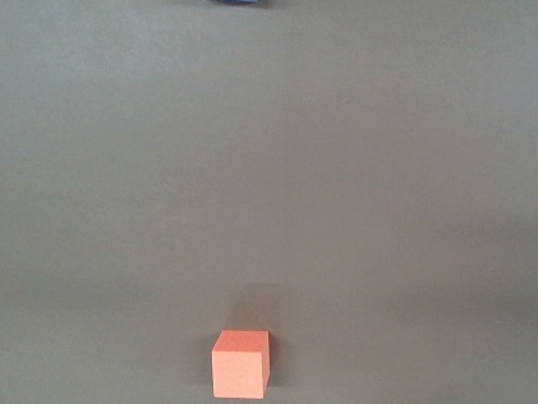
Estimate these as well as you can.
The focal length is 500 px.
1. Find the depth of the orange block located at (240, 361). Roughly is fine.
Approximately 59 cm
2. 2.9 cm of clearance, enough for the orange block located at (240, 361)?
No
